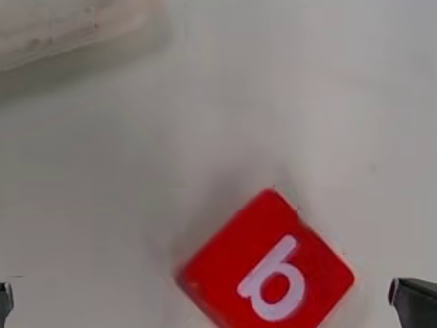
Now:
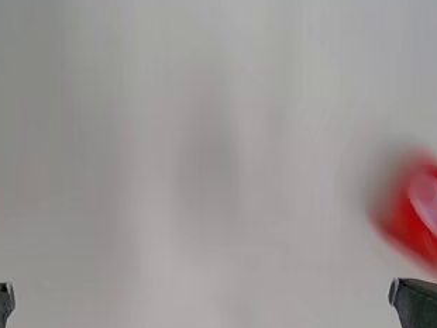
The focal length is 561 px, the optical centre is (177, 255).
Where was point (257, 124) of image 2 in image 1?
out of view
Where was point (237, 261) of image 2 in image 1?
[382, 28]
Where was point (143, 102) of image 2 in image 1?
out of view
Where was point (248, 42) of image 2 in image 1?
out of view
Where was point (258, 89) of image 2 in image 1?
out of view
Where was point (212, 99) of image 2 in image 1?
out of view
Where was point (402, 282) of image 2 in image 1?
on the gripper
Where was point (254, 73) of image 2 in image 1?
out of view
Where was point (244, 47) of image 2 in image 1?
out of view
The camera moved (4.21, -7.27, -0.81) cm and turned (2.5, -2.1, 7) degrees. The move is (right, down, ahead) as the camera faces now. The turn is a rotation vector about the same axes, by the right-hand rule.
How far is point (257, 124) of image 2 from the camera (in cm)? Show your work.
Match in image 1: out of view, so can't triangulate
Estimated depth ≈ 19.6 cm
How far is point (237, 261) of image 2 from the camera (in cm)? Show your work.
Match in image 1: (382, 28)
Lens distortion: small
Corrected for the turn = (382, 28) rotated by (-2.5, 2.1, -7) degrees = (374, 29)
Shift in y = 29 - 261 = -232 px
Pixels from centre = 29 - 255 = -226 px
Depth = (focal length × move down - pixels from centre × move ahead) / shift = (561 × (-7.27) - (-226) × (-0.81)) / (-232) = (-4078.47 - 183.06) / (-232) = -4261.53 / (-232) = 18.4 cm
